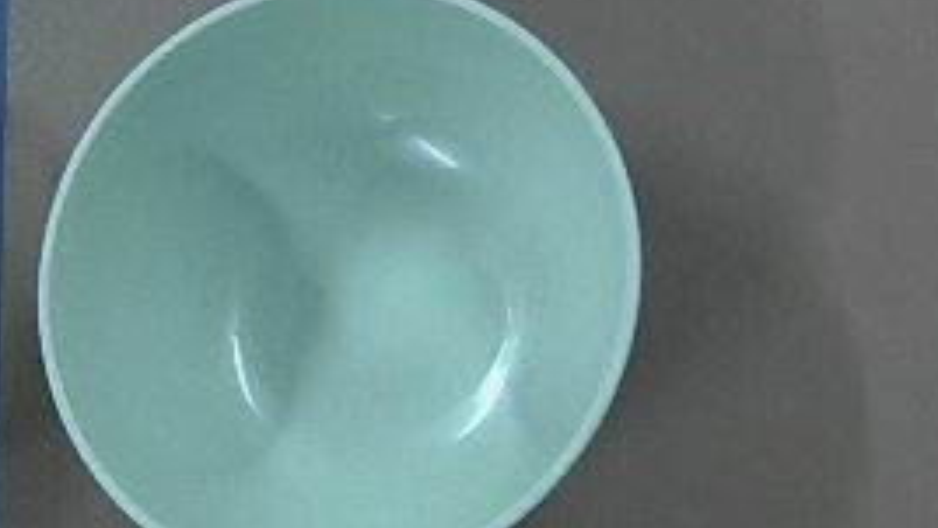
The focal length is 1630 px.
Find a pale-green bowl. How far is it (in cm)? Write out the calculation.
Pixel: (337, 277)
Endpoints: (40, 284), (642, 284)
Size in pixels = 642 - 40 = 602 px
Physical size ≈ 13.5 cm
Depth = focal length * physical size / size in pixels = 1630 * 13.5 / 602 = 36.6 cm
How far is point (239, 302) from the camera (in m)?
0.399
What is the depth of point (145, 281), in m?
0.380
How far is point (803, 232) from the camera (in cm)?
39.2
